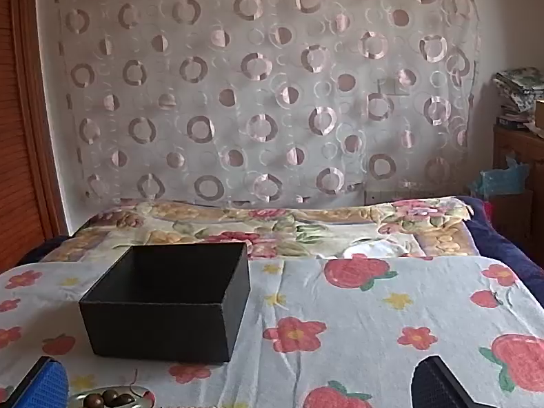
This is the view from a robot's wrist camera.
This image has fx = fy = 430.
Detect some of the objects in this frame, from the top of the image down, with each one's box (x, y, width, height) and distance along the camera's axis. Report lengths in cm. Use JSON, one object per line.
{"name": "cardboard box", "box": [487, 190, 46, 60], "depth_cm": 162.5}
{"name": "black open box", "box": [79, 243, 171, 120], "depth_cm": 32.5}

